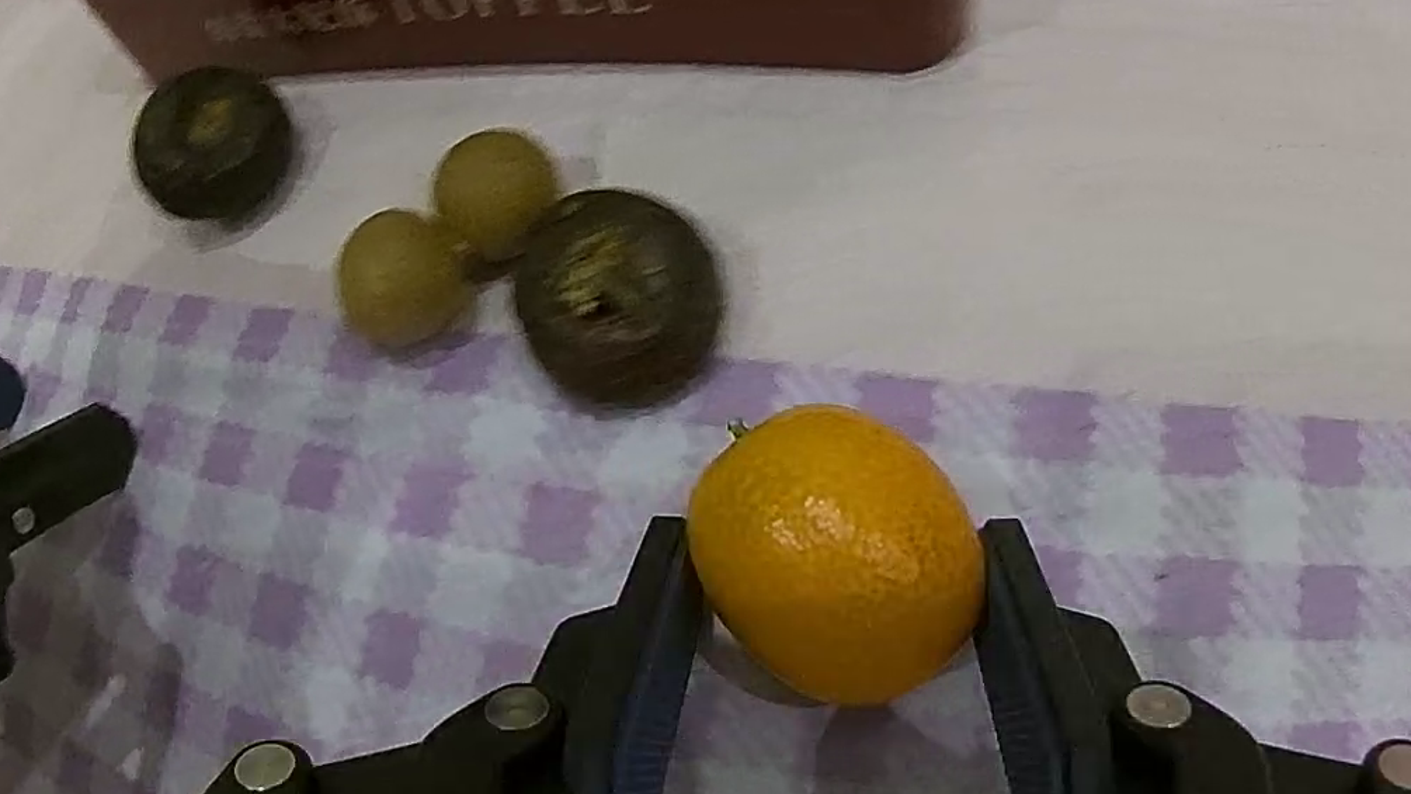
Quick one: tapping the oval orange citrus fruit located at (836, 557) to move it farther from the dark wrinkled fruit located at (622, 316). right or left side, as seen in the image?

Left.

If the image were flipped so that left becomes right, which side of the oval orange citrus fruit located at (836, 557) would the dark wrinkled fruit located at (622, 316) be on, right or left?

Right.

